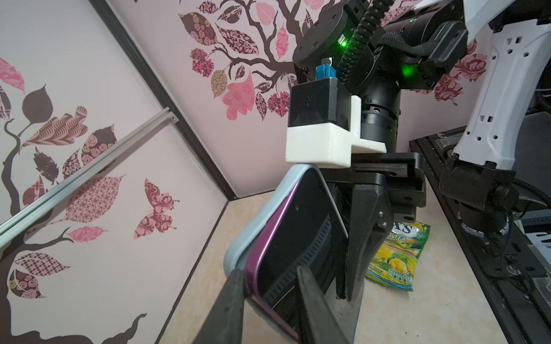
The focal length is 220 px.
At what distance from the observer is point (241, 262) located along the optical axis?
0.095 m

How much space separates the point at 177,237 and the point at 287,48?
0.682m

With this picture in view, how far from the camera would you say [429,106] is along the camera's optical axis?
0.628 m

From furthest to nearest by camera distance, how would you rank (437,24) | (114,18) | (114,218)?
(114,18)
(114,218)
(437,24)

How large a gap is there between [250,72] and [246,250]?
668 millimetres

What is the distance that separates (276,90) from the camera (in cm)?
69.1

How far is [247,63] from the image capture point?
66.0cm

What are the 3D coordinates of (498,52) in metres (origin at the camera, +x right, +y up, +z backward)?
(0.333, 0.168, -0.324)

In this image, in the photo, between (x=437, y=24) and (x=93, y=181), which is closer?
(x=437, y=24)

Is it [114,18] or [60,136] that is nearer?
[60,136]

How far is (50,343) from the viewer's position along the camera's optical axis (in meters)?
0.450

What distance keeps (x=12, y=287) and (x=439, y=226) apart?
85.8 cm

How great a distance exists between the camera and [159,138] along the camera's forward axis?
768mm

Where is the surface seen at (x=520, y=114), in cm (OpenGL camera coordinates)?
(35.3, 7.8, -31.9)

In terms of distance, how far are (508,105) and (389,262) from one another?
0.300m

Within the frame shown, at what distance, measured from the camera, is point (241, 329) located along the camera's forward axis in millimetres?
81

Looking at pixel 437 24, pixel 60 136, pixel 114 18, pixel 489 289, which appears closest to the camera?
pixel 437 24

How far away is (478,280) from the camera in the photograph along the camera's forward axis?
385 millimetres

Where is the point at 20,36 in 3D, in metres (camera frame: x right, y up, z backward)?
(-0.600, 0.297, -0.470)

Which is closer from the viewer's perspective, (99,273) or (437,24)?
(437,24)

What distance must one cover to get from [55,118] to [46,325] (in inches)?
16.83

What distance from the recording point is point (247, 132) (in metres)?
0.807

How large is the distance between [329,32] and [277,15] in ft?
1.612
